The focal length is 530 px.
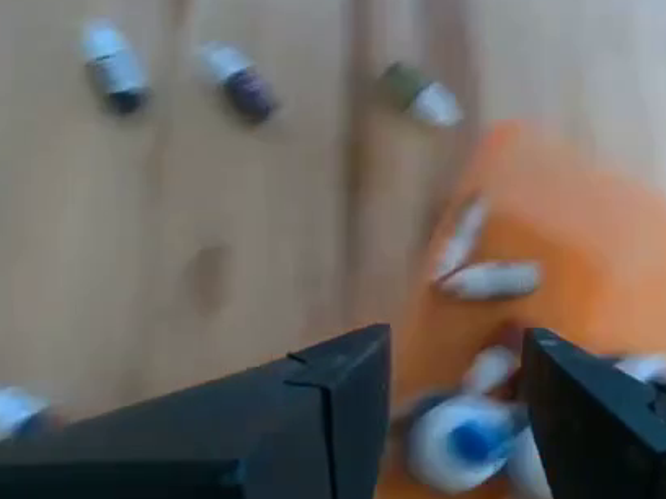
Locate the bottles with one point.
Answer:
(470, 436)

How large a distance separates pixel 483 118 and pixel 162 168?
18.4 centimetres

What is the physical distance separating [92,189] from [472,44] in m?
0.23

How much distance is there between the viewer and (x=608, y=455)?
0.06 metres

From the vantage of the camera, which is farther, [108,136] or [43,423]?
[108,136]

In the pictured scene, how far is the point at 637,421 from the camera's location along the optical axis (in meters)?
0.06

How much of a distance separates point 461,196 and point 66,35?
8.67 inches

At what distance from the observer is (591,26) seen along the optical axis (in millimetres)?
348

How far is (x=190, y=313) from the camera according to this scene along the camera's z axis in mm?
260

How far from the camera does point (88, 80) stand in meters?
0.28

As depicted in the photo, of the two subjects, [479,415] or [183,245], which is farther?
[183,245]

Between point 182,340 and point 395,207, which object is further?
point 395,207

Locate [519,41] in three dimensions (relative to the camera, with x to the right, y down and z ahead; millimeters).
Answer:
(123, -137, 334)

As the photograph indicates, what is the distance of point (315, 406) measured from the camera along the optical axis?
0.06 meters

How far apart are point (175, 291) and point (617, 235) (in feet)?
0.83

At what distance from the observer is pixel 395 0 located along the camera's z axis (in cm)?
32.7

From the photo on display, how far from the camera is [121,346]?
9.94 inches

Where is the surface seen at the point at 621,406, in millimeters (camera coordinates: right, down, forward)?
(38, 21, 65)
